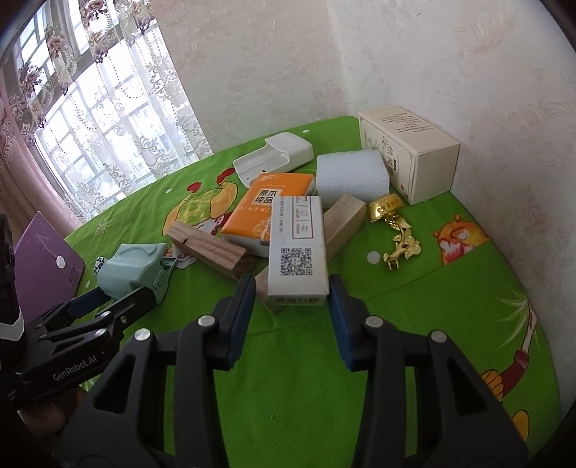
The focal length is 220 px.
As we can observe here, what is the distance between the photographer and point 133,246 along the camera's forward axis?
0.569 ft

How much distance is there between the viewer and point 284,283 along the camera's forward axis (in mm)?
109

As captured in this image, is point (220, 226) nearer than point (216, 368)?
No

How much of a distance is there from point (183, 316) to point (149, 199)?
0.22 metres

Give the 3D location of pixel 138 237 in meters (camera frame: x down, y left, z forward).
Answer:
(0.016, 0.192, 0.230)

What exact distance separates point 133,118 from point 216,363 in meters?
0.76

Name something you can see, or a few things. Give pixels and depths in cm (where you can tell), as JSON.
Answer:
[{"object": "gold ornament", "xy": [408, 247], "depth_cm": 13.7}, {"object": "white foam block", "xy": [351, 176], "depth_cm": 16.8}, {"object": "pale wooden block", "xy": [342, 223], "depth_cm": 14.6}, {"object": "dark striped wooden block", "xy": [212, 250], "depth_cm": 15.7}, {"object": "cream carton", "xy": [410, 158], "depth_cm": 14.0}, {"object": "orange tissue pack", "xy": [268, 212]}]

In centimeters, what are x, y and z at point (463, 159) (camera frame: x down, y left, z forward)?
(-5.3, -14.1, 13.5)

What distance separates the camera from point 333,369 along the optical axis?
0.10 meters

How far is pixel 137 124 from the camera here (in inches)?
20.93

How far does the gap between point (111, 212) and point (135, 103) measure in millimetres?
420

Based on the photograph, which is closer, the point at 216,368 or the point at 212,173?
the point at 216,368

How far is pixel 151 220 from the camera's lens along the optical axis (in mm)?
246

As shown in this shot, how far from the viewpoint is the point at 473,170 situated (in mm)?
128

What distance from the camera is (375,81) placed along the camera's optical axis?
21.2 cm

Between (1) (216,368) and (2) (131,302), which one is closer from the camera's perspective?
(1) (216,368)

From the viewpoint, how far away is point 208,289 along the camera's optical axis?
15.7cm

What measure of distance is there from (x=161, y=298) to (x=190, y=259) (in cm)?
4.5
